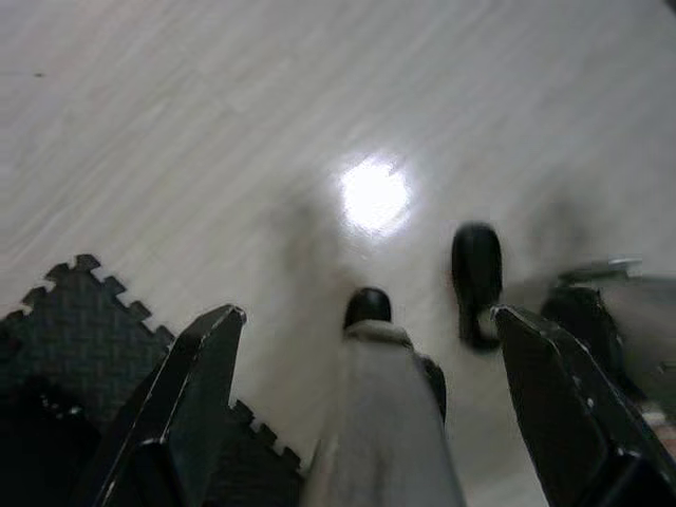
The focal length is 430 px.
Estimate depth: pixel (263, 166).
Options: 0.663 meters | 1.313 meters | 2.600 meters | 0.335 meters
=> 0.663 meters
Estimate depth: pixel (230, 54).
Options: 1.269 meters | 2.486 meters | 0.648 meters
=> 0.648 meters
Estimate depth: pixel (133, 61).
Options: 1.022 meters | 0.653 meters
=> 0.653 meters
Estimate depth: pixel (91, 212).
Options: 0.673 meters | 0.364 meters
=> 0.673 meters
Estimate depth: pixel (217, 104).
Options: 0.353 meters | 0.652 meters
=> 0.652 meters
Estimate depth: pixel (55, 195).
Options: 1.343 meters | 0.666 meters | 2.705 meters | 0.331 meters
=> 0.666 meters
